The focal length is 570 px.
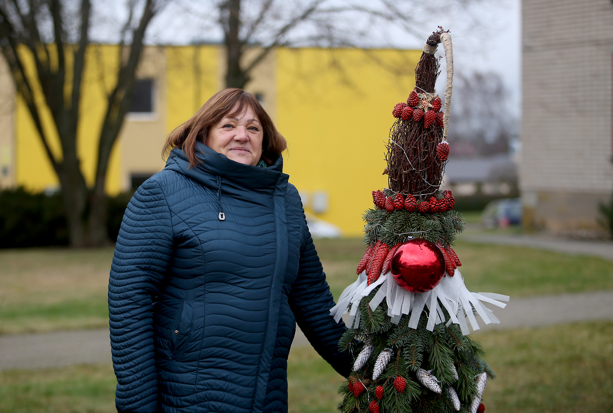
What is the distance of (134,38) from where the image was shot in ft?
43.3

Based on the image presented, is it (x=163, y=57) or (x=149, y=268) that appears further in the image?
(x=163, y=57)

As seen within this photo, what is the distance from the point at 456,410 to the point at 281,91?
22.1 meters

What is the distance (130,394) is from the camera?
196 centimetres

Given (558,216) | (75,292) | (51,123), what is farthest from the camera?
(51,123)

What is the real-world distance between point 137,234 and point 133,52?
12.4 meters

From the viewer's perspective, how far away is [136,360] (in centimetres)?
198

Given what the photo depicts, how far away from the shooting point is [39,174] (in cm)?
2353

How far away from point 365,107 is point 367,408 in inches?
881

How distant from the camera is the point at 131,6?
541 inches

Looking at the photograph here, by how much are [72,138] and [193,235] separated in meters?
13.2

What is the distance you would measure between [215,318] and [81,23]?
1317cm

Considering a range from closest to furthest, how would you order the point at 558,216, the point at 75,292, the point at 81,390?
the point at 81,390
the point at 75,292
the point at 558,216

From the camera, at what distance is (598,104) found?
14469 millimetres

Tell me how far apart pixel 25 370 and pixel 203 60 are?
60.3 ft

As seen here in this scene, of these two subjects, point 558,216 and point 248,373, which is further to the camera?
point 558,216

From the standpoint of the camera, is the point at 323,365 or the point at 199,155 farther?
the point at 323,365

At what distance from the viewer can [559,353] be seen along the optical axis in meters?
5.57

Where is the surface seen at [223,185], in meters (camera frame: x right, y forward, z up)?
(-0.32, 2.18, 0.08)

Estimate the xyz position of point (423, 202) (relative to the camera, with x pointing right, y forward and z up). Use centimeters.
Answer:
(45, 217, 2)

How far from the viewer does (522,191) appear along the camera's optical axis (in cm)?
1656

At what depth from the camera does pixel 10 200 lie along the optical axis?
16.0 metres

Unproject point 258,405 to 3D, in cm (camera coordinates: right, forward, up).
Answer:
(-18, 209, -73)
